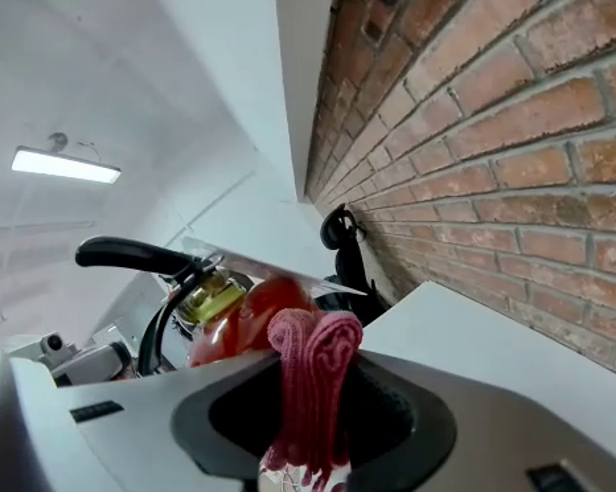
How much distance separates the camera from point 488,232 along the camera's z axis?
0.961 ft

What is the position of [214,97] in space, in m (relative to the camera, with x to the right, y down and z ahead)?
(-1.223, -1.941, 2.164)

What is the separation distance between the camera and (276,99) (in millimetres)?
428

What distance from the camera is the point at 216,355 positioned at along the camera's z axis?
12.6 cm

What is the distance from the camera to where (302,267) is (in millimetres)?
2802

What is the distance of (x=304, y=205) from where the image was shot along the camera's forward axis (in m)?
2.654

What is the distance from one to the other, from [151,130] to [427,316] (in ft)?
10.316

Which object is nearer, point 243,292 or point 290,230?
point 243,292

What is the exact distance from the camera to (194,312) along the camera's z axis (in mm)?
146

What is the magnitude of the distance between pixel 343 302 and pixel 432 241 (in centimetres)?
85.5

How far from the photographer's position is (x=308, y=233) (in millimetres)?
2734

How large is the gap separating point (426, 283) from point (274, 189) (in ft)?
7.814

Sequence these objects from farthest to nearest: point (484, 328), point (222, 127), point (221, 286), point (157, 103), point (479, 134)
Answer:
point (222, 127), point (157, 103), point (484, 328), point (479, 134), point (221, 286)

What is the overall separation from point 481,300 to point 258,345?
570mm

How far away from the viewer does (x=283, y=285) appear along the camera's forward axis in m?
0.158

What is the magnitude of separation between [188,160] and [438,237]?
3.234 metres

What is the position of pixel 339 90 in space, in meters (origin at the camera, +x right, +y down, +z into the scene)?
(0.076, -0.397, 0.437)

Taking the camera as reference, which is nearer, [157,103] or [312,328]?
[312,328]

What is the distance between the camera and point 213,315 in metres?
0.141

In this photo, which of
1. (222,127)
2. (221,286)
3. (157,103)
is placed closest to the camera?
(221,286)

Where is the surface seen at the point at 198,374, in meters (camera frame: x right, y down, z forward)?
(-0.045, 0.053, 0.069)

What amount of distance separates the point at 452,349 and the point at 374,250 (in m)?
0.841
